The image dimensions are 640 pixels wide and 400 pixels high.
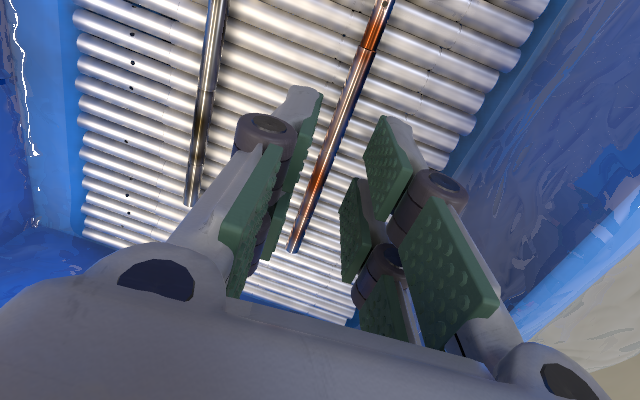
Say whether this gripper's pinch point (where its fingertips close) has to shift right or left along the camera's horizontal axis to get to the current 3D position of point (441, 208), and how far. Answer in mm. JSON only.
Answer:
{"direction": "right", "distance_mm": 25}

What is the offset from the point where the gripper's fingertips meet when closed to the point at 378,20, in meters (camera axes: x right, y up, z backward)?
(0.021, 0.068, -0.012)

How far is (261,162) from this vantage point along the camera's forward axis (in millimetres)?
71

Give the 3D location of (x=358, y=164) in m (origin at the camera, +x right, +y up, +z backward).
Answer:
(0.022, 0.020, -0.186)

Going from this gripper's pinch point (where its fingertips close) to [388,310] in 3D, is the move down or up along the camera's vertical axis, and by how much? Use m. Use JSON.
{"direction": "down", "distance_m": 0.039}

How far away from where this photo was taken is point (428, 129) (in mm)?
170

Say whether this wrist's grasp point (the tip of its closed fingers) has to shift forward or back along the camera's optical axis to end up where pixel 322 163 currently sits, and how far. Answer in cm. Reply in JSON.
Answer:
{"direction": "forward", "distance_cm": 4.8}

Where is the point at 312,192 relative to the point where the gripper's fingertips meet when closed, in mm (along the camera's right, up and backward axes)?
(-8, -4, -58)

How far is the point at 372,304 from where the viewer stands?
0.100 metres

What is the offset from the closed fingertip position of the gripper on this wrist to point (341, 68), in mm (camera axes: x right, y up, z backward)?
(6, 55, -32)

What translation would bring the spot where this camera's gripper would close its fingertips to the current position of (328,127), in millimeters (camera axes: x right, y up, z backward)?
(0, 29, -42)

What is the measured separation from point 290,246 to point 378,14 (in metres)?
0.135

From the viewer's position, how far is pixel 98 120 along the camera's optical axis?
0.194 m

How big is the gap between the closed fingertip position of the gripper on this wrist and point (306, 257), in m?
0.110

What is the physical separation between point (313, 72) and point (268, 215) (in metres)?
0.091

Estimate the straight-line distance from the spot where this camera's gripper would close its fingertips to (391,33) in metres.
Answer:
0.076

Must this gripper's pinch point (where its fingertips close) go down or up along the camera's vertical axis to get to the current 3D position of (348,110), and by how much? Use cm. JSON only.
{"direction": "up", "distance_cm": 3.5}

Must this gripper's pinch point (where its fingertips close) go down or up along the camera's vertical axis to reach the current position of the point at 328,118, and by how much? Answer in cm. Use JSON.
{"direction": "up", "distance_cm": 3.4}

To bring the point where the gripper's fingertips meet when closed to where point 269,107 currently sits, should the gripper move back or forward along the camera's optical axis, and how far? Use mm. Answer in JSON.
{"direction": "forward", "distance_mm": 48}
